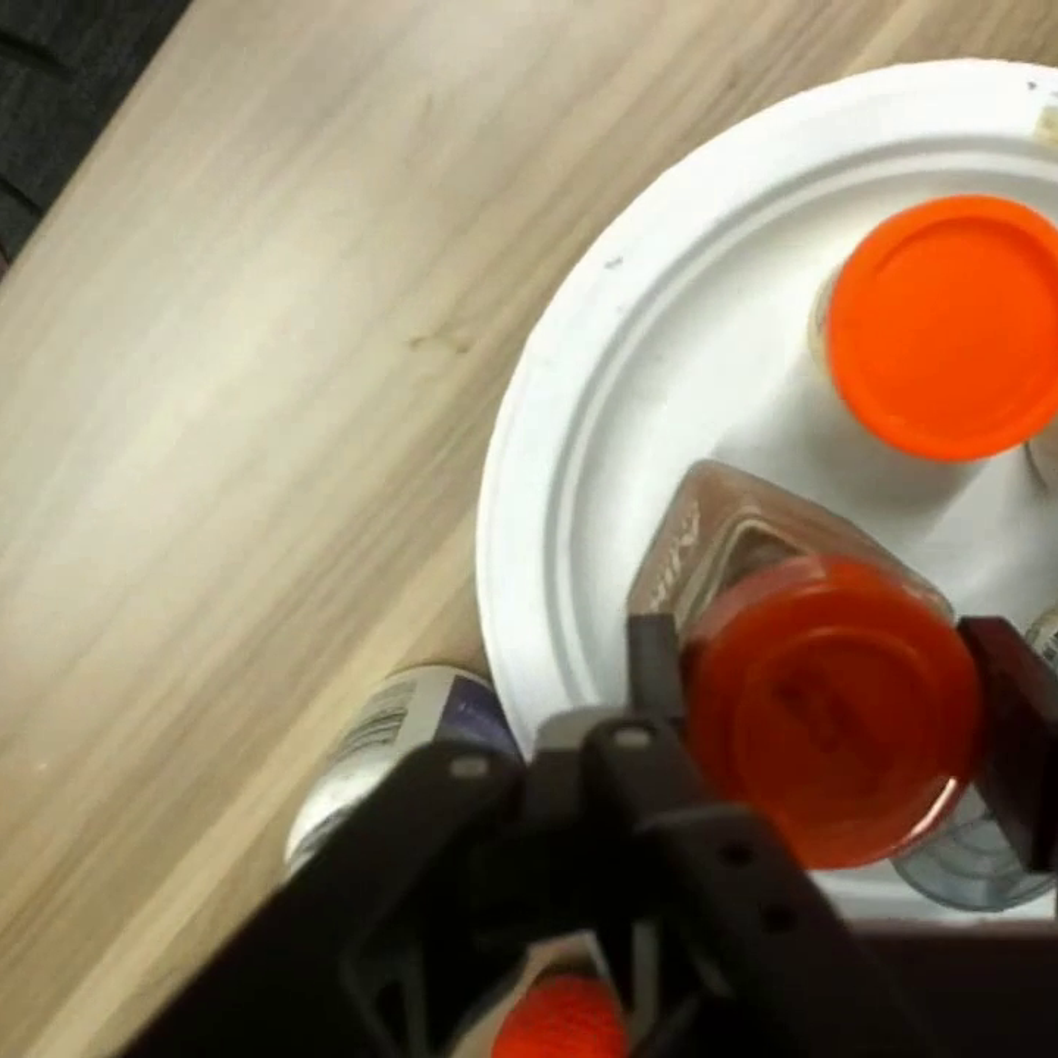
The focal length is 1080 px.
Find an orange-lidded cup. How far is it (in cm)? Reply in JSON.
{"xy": [958, 326], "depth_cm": 20.7}
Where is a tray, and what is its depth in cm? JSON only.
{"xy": [584, 397], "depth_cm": 24.4}
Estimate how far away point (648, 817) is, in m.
0.10
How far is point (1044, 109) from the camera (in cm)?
23.1
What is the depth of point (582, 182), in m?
0.25
